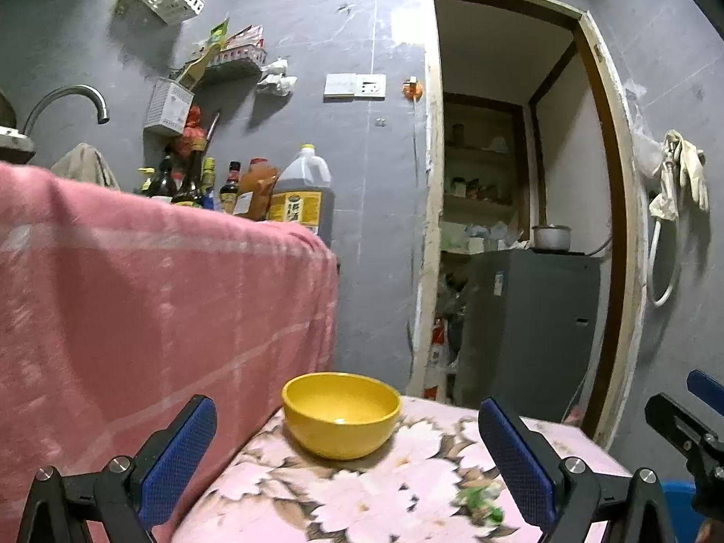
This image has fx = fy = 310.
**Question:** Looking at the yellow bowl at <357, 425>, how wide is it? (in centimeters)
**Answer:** Approximately 11.9 cm.

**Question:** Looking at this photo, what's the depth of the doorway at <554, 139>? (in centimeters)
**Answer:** Approximately 135.5 cm.

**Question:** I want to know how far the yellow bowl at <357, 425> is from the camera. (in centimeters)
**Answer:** Approximately 28.7 cm.

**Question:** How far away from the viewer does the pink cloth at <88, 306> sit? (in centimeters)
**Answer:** Approximately 10.8 cm.

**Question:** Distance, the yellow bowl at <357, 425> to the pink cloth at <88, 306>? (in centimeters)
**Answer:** Approximately 25.1 cm.

